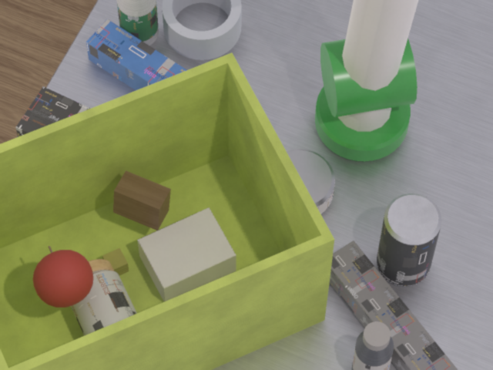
shallower of the bottle at (373, 348) and pixel (313, 8)	bottle at (373, 348)
lens-to-block at (142, 200) distance (m)	1.9
3D dist the block at (142, 200) to the bottle at (373, 348) (m)	0.3
the box at (187, 254) distance from lens (m)	1.9
pixel (297, 174) z distance from camera (m)	1.8
